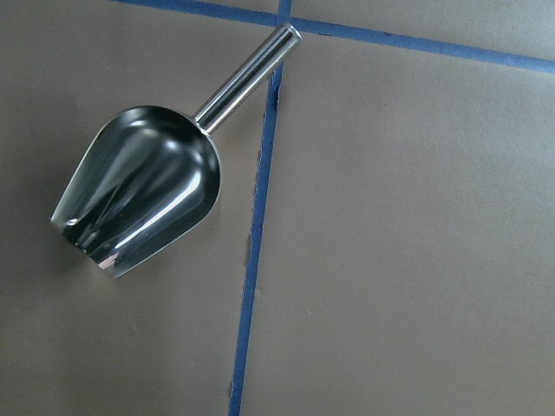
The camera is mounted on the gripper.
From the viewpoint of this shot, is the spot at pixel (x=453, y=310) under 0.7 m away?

yes

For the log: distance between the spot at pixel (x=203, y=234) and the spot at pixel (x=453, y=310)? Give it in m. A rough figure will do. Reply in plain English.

A string stretched from the spot at pixel (x=203, y=234) to the spot at pixel (x=453, y=310) would measure 0.24 m.

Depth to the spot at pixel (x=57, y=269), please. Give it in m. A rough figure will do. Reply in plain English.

The depth of the spot at pixel (x=57, y=269) is 0.33 m.

